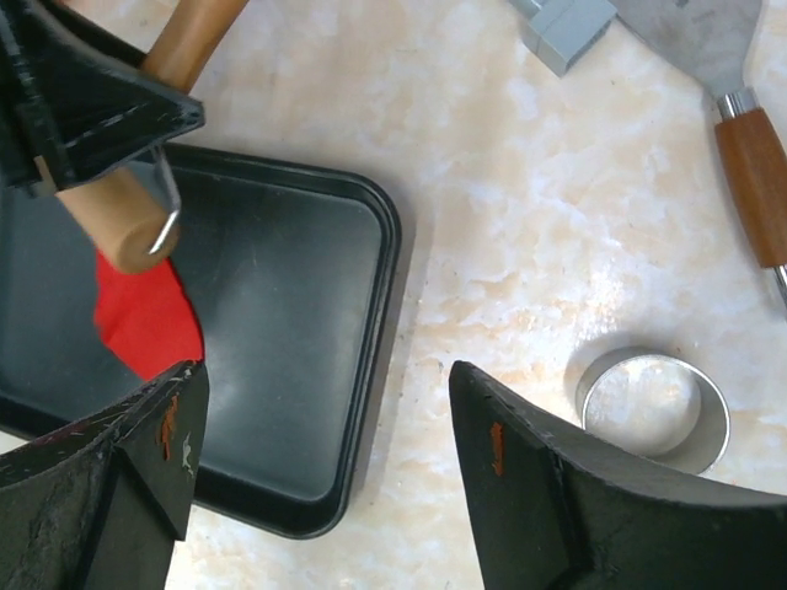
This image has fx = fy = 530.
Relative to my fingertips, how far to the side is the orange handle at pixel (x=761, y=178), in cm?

About 21.0 centimetres right, I think.

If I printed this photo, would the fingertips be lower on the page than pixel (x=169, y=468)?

No.

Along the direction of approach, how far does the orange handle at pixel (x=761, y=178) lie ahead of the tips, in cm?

Approximately 12.8 centimetres.

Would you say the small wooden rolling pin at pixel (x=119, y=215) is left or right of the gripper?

left

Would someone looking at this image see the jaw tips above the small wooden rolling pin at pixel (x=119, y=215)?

No.

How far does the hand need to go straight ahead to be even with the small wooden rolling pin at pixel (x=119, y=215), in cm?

12.9 centimetres or so.

